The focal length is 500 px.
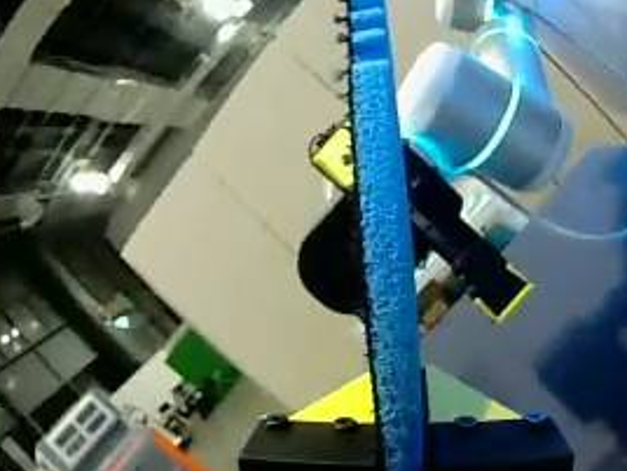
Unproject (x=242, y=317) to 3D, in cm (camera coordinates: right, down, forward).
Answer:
(-41.6, 46.9, 280.0)

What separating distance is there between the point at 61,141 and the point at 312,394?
5490mm

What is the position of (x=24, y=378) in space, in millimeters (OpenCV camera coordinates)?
(-4170, 2084, 5968)

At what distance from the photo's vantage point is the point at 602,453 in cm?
39.7

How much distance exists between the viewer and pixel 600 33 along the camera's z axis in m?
1.894

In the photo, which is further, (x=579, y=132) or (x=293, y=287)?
(x=293, y=287)

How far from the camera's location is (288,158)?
8.120ft

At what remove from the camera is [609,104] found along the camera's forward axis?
195.7 cm

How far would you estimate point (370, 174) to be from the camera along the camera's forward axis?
0.080 m

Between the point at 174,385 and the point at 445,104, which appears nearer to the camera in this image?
the point at 445,104

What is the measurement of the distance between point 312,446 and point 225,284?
2739 mm

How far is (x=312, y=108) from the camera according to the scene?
7.745ft

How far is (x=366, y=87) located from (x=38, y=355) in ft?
25.420

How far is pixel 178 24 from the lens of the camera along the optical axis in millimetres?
6094

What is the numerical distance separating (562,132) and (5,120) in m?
6.293

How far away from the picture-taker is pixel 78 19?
484.3 centimetres

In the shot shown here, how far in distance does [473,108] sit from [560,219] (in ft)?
1.968

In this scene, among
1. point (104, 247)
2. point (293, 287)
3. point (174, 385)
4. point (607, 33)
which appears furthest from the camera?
point (104, 247)

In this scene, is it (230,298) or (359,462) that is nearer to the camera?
(359,462)

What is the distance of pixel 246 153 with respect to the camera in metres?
2.522

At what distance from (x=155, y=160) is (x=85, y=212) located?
161.2cm

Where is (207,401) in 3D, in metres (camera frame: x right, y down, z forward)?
(-1.583, 2.369, 6.720)

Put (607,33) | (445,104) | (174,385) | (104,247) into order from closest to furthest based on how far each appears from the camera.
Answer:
1. (445,104)
2. (607,33)
3. (174,385)
4. (104,247)
